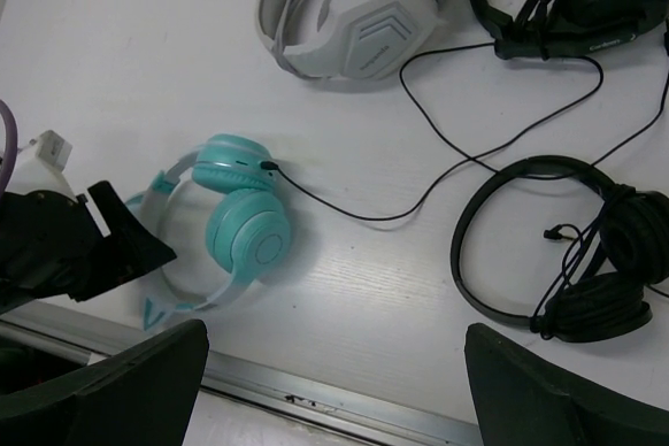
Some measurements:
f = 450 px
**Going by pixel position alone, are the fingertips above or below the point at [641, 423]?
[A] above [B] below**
A

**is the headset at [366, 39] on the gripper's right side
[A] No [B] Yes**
B

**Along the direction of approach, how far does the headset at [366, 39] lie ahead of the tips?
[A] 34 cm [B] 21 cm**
A

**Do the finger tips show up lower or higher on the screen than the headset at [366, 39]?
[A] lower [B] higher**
A

